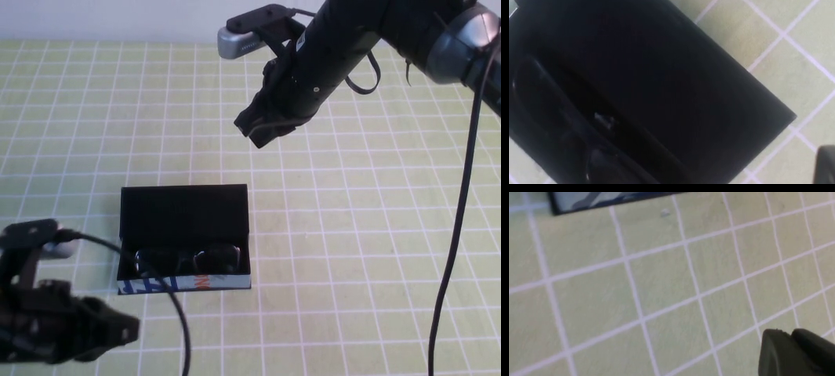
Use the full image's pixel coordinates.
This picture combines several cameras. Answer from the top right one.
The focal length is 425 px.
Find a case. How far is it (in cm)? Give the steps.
Location: (651, 49)
Edge pixels: (541, 167), (680, 12)
Size in pixels = √((680 − 541)² + (167 − 12)²) = 208 px
Actual size ≈ 12.8 cm
Depth = focal length × actual size ÷ size in pixels = 425 × 12.8 ÷ 208 = 26.2 cm
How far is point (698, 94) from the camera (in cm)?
23.5
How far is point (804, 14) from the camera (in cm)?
29.6
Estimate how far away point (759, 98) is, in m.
0.224
